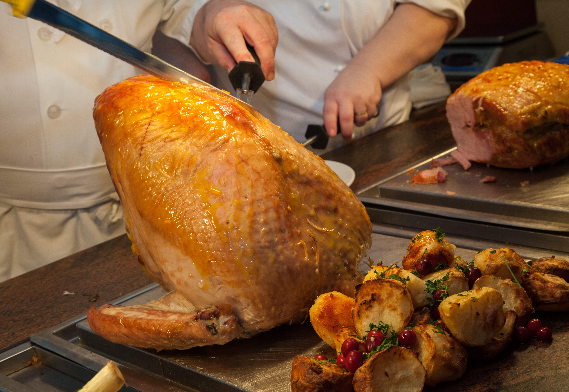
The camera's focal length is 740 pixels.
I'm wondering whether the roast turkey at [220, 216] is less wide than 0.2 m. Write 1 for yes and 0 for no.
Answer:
0
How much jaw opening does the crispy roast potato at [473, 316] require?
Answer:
0.056 m.
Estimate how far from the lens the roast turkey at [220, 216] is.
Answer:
0.810 m.
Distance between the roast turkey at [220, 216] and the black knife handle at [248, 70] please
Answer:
0.359 m.
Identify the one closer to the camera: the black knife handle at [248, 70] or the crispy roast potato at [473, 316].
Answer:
The crispy roast potato.
